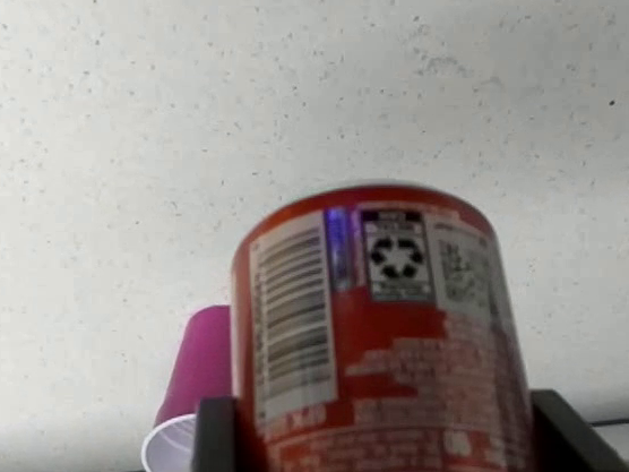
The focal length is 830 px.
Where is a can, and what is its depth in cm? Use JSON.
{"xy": [386, 442], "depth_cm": 13.1}
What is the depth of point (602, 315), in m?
0.59
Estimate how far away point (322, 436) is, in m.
0.14
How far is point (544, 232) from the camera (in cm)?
54.3
